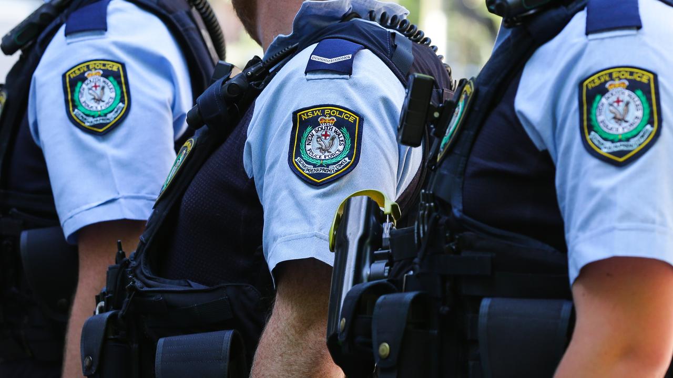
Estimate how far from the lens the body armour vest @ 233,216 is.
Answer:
Somewhere near 1.52 m.
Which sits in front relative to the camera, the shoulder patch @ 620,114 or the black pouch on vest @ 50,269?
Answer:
The shoulder patch is nearer.
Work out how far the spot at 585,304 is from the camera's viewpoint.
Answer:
Around 1.15 m.
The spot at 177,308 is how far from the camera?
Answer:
Estimated at 1.54 m.
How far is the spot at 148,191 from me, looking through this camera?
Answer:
Approximately 1.75 m.
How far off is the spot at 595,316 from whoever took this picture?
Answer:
1.14 m.
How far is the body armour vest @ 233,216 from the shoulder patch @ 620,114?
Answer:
Estimated: 0.54 m.
